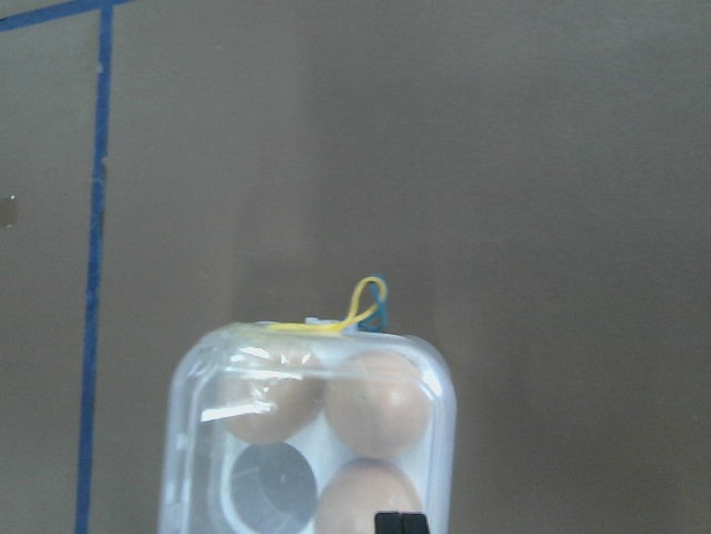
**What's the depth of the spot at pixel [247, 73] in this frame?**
0.290 m

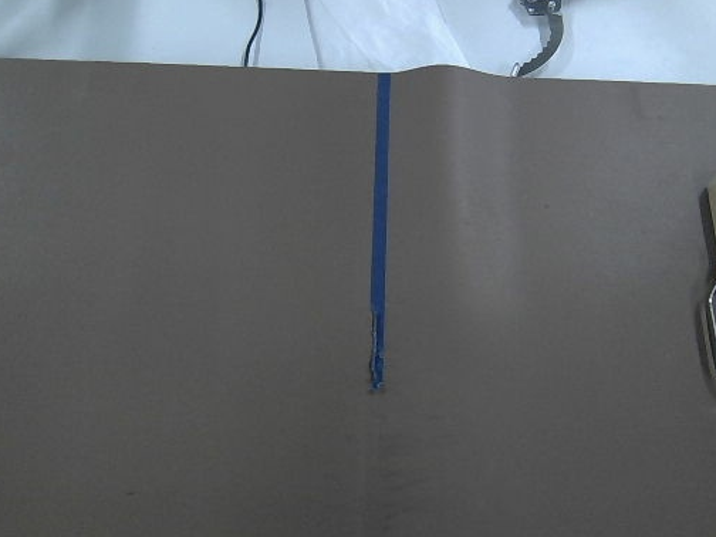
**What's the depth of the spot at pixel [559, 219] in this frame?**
0.469 m

